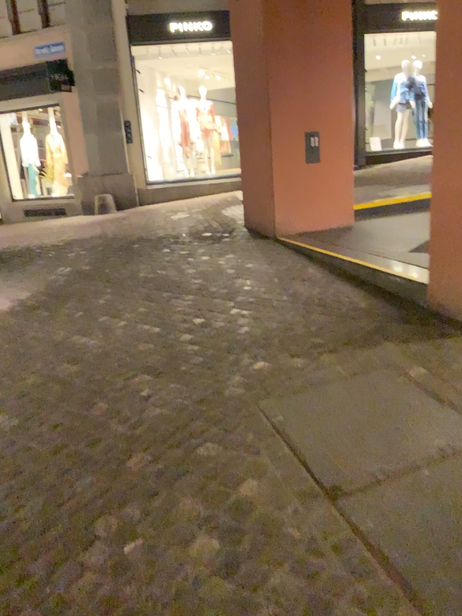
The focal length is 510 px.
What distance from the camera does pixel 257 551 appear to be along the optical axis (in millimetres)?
1627

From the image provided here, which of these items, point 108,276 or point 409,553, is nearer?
point 409,553

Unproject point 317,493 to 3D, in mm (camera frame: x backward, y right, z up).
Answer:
(-1829, 313, -685)

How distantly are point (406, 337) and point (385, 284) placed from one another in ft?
2.64

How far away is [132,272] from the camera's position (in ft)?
16.3

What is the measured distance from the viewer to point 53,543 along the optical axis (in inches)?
70.2

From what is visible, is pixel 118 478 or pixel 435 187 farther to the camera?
pixel 435 187

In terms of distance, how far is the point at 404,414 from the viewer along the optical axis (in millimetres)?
2205

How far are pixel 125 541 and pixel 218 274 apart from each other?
9.61 ft

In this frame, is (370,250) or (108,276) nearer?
(370,250)

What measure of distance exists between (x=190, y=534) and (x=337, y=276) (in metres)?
2.67

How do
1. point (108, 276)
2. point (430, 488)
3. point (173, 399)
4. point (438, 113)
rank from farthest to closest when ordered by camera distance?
1. point (108, 276)
2. point (438, 113)
3. point (173, 399)
4. point (430, 488)

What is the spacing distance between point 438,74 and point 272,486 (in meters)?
2.31

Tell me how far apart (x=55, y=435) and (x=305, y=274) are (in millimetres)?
2412

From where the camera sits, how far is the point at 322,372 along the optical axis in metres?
2.64

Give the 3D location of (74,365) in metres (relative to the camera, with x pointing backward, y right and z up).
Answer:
(-3.17, -0.96, -0.40)

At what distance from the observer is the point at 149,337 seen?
11.2 ft

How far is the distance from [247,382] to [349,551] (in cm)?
117

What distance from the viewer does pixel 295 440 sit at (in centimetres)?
214

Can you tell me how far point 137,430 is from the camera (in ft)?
7.81

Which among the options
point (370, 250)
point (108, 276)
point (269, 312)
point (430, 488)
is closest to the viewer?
point (430, 488)

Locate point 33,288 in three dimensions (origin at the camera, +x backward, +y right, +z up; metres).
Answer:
(-4.88, -1.87, 0.12)

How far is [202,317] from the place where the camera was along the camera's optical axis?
358 centimetres
